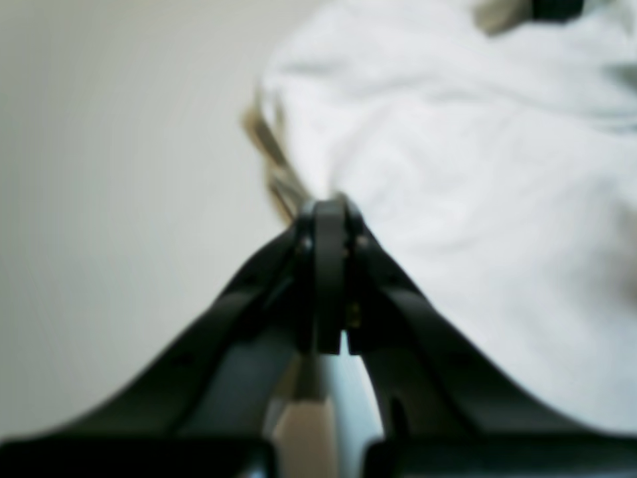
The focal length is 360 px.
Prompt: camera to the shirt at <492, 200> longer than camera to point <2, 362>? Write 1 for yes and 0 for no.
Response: 1

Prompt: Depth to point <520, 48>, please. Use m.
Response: 0.197

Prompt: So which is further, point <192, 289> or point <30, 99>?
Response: point <30, 99>

